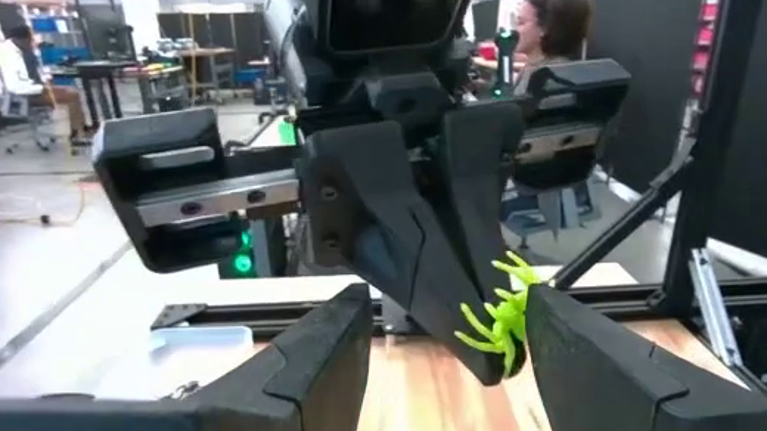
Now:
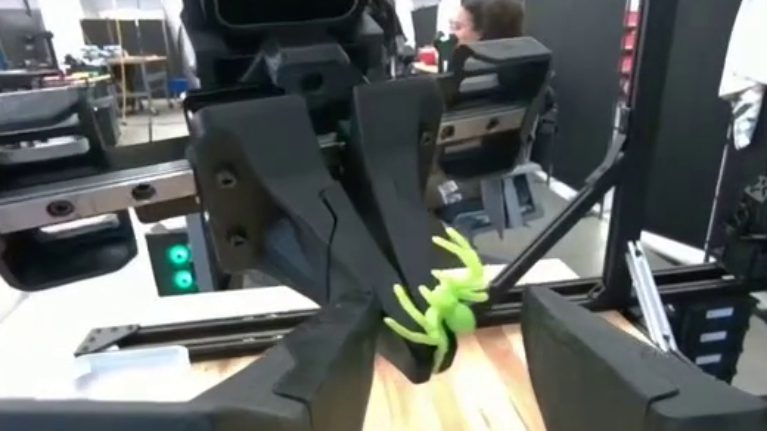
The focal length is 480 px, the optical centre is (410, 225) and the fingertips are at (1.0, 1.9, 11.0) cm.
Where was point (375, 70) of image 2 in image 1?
[460, 89]
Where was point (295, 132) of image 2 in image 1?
[391, 154]
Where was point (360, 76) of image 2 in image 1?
[447, 95]
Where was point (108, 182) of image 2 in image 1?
[229, 187]
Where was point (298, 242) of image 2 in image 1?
[386, 248]
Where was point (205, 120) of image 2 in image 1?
[317, 144]
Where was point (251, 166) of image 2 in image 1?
[352, 182]
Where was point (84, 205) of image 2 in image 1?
[209, 206]
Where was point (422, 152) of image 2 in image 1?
[502, 173]
